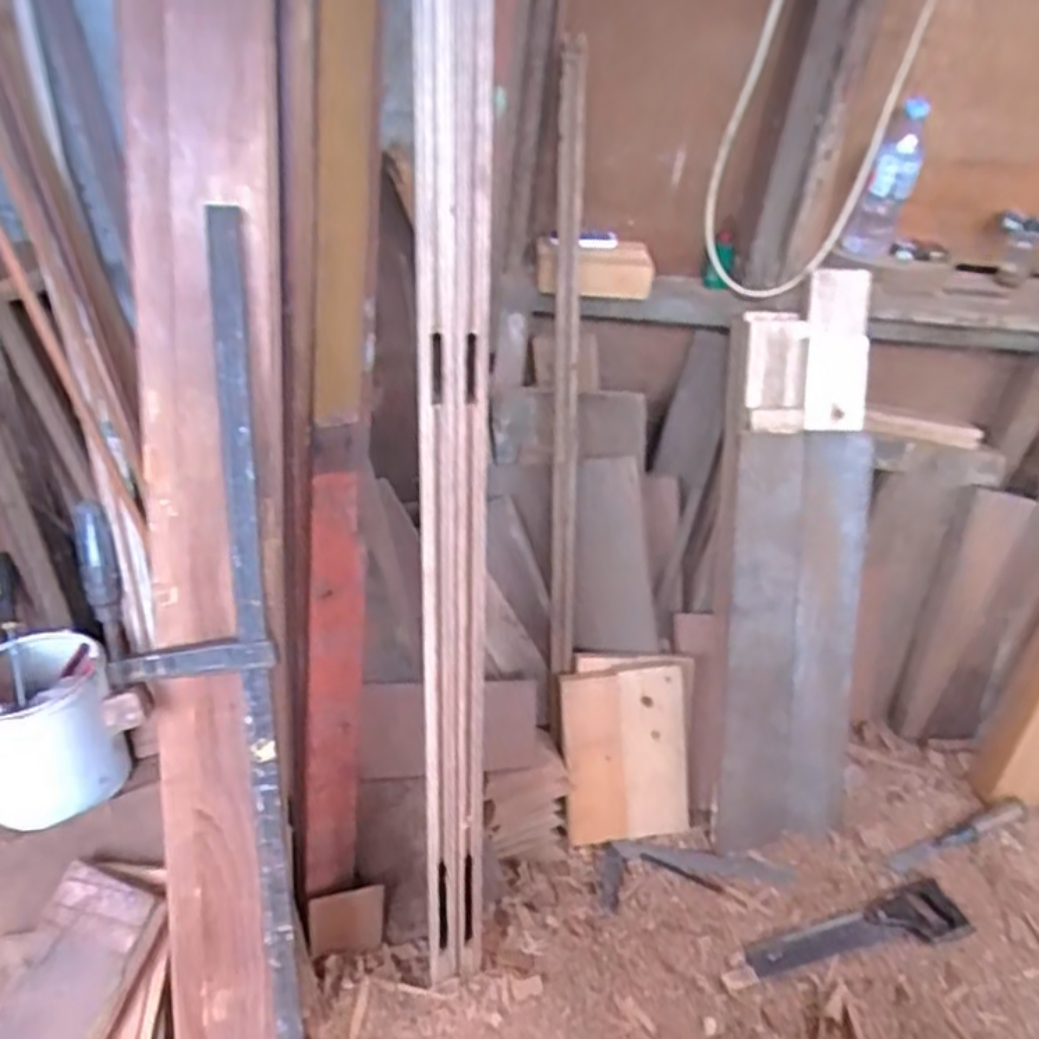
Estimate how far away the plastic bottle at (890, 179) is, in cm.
133.0
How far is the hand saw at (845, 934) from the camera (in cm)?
126.4
